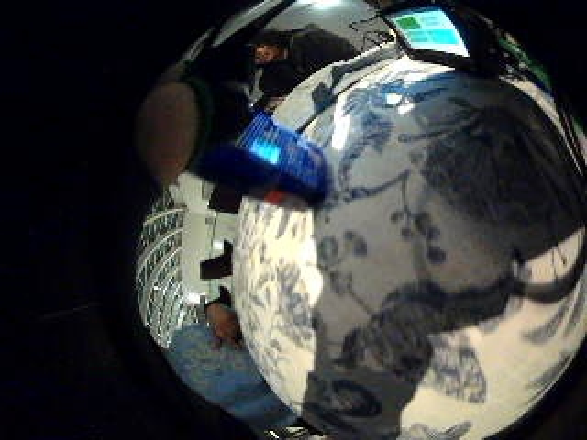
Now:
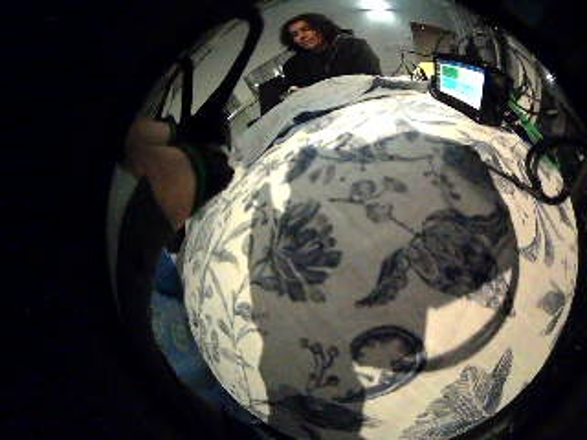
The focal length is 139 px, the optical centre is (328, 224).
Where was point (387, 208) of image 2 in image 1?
[348, 277]
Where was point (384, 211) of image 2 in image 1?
[345, 283]
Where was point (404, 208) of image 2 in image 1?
[366, 279]
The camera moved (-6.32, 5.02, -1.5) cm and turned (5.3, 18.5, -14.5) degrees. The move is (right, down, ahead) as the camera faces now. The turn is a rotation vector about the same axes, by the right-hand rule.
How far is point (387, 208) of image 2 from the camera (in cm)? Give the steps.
Match in image 1: (348, 277)
Lens distortion: small
Without the rotation = (348, 277) rotated by (-5.3, -18.5, 14.5) degrees = (286, 291)
Disparity in x = 286 - 387 = -101 px
Pixels from centre = 286 - 328 = -42 px
Depth = (focal length · move right - pixels from centre · move ahead) / disparity = (139 · (-6.32) - (-42) · (-1.5)) / (-101) = (-878.48 - 63) / (-101) = -941.48 / (-101) = 9.3 cm
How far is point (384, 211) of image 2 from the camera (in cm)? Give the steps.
Match in image 1: (345, 283)
Lens distortion: small
Without the rotation = (345, 283) rotated by (-5.3, -18.5, 14.5) degrees = (281, 298)
Disparity in x = 281 - 384 = -103 px
Pixels from centre = 281 - 328 = -47 px
Depth = (focal length · move right - pixels from centre · move ahead) / disparity = (139 · (-6.32) - (-47) · (-1.5)) / (-103) = (-878.48 - 70.5) / (-103) = -948.98 / (-103) = 9.2 cm
